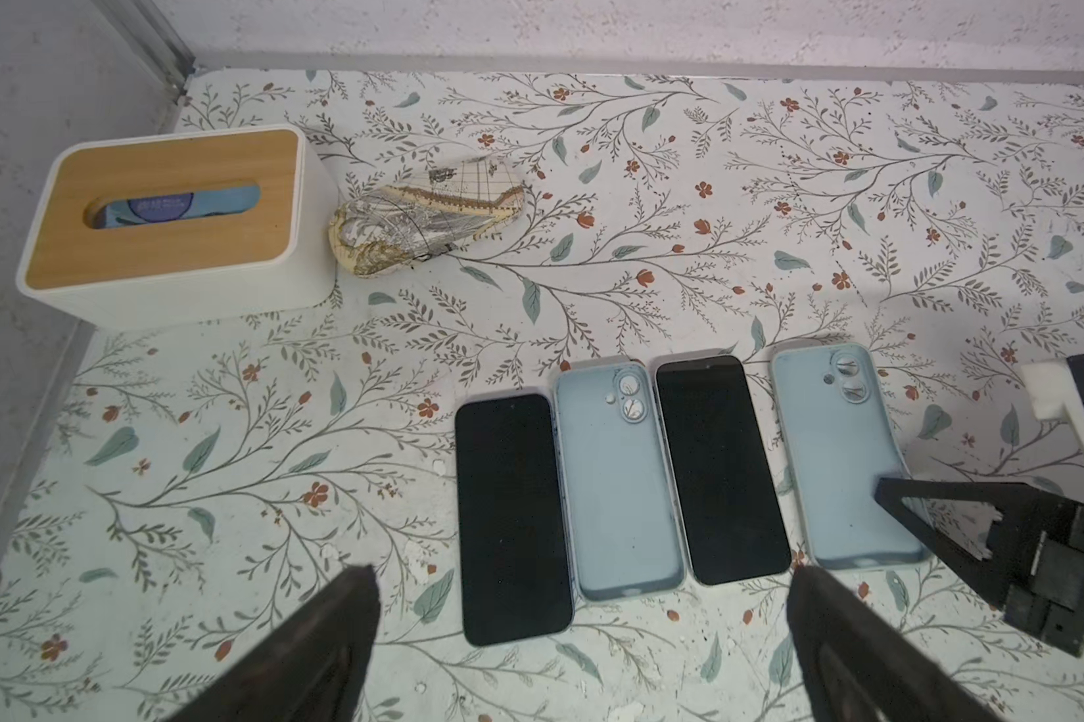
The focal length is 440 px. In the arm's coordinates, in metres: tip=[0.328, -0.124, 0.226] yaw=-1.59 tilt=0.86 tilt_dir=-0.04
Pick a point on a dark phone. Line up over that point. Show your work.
Dark phone: at (517, 590)
Going straight down, the gripper lands at: (569, 556)
Gap right in the picture ≈ -0.033 m
Gap up in the picture ≈ -0.019 m
Picture right, in the arm's axes = (cos(yaw), sin(yaw)) = (cos(-1.59), sin(-1.59)) = (-0.019, -1.000)
Picture up, in the arm's axes = (-sin(yaw), cos(yaw)) = (1.000, -0.019)
Move = gap right · picture right + gap up · picture up = -0.033 · (-0.019, -1.000) + (-0.019) · (1.000, -0.019) = (-0.018, 0.033) m
New position = tip + move = (0.328, -0.124) + (-0.018, 0.033) = (0.310, -0.091) m
Length of the move = √((-0.018)² + 0.033²) = 0.038 m
Lined up already (within 0.02 m)? 0.038 ≥ 0.02, so no
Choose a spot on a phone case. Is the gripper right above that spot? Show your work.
Phone case: at (833, 414)
Going straight down, the gripper lands at: (569, 556)
Gap right in the picture ≈ 0.203 m
Gap up in the picture ≈ 0.091 m
Picture right, in the arm's axes = (cos(yaw), sin(yaw)) = (cos(-1.59), sin(-1.59)) = (-0.019, -1.000)
Picture up, in the arm's axes = (-sin(yaw), cos(yaw)) = (1.000, -0.019)
Move = gap right · picture right + gap up · picture up = 0.203 · (-0.019, -1.000) + 0.091 · (1.000, -0.019) = (0.087, -0.205) m
New position = tip + move = (0.328, -0.124) + (0.087, -0.205) = (0.415, -0.329) m
Length of the move = √(0.087² + (-0.205)²) = 0.223 m
Lined up (within 0.02 m)? 0.223 ≥ 0.02, so no
